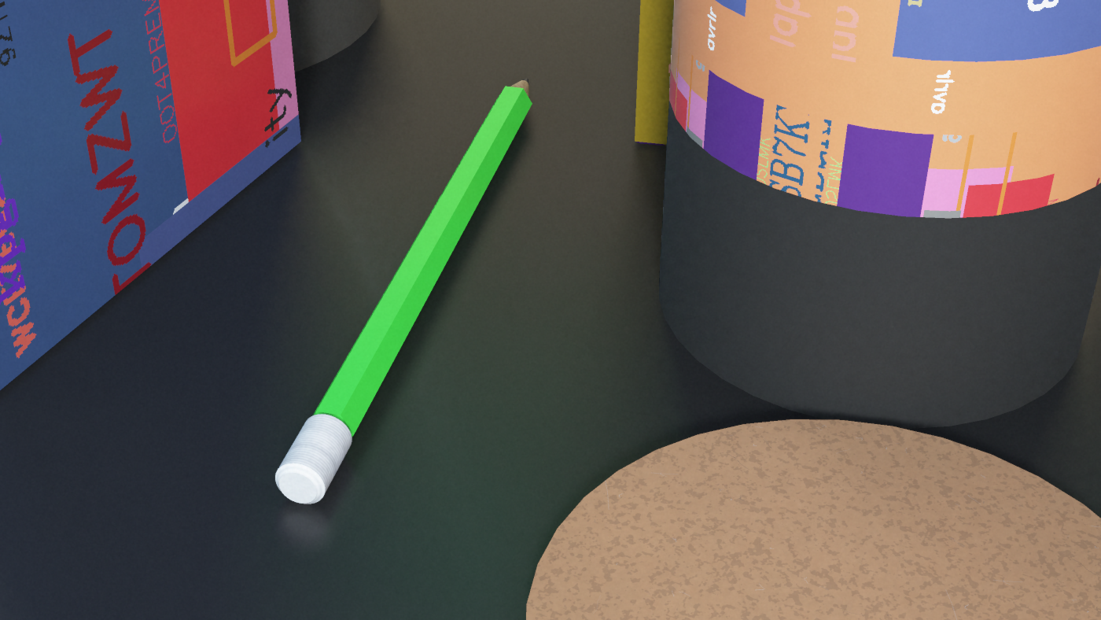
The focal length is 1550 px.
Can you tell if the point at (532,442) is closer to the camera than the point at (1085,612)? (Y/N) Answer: N
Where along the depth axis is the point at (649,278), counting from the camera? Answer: Estimated at 11.3 in.
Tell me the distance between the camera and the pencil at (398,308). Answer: It's about 10.5 in away.
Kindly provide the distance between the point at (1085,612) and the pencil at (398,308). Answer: I'd say 4.7 in.
